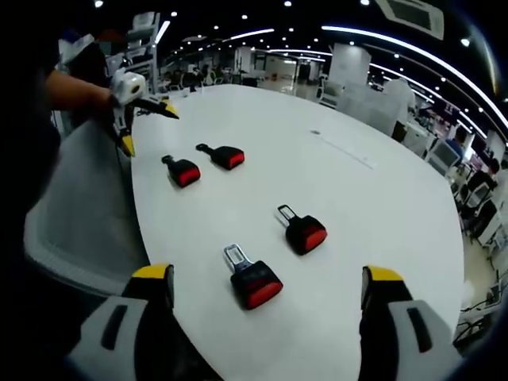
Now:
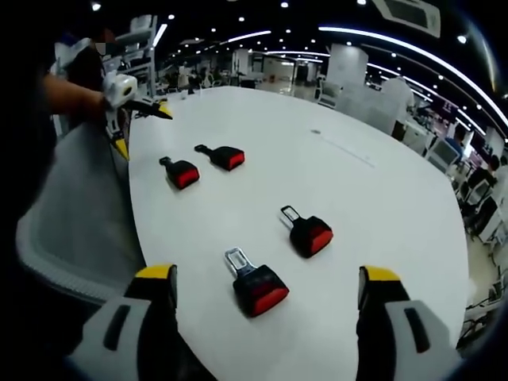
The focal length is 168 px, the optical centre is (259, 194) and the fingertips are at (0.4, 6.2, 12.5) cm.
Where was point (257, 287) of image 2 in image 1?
[253, 281]
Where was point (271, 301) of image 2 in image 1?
[266, 294]
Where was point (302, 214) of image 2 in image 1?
[297, 213]
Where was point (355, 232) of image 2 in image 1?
[350, 232]
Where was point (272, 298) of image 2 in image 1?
[267, 291]
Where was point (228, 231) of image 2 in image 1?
[227, 227]
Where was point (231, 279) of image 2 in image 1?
[229, 274]
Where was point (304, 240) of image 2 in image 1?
[299, 238]
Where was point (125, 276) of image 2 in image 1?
[127, 270]
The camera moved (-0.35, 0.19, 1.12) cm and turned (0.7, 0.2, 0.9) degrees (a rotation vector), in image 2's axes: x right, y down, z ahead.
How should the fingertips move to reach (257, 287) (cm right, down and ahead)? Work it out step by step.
Match in image 1: (253, 281)
Lens distortion: too large to triangulate
Estimated depth ~ 15.7 cm
Right of the camera ~ -0.2 cm
Down from the camera ~ 9.7 cm
From the fingertips = (right, down, depth) - fingertips = (-0.2, 9.7, 15.7) - (0.4, 6.2, 12.5) = (-0.6, 3.5, 3.2) cm
Between the fingers? no
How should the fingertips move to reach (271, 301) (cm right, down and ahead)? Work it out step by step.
Match in image 1: (266, 294)
Lens distortion: too large to triangulate
Estimated depth ~ 15.2 cm
Right of the camera ~ 1.2 cm
Down from the camera ~ 11.2 cm
From the fingertips = (right, down, depth) - fingertips = (1.2, 11.2, 15.2) - (0.4, 6.2, 12.5) = (0.8, 5.0, 2.7) cm
Between the fingers? no
